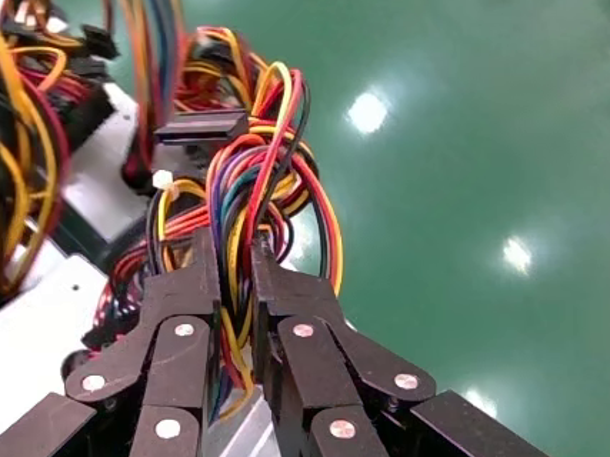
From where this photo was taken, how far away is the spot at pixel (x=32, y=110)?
About 22.4 centimeters
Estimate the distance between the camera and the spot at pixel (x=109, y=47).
About 32.9 centimeters
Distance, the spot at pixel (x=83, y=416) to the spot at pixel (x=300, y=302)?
About 5.2 centimeters
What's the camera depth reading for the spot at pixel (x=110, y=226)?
About 31.2 centimeters
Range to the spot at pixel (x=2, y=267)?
About 24.0 centimeters
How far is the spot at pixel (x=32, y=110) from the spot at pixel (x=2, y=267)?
About 6.7 centimeters
